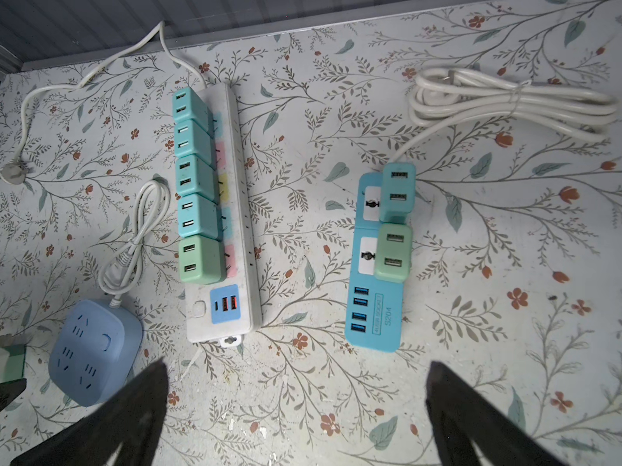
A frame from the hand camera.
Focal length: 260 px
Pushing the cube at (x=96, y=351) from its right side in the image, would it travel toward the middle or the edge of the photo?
the edge
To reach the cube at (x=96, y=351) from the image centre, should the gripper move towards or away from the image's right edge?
away from
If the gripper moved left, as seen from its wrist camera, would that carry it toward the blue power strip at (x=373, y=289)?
no
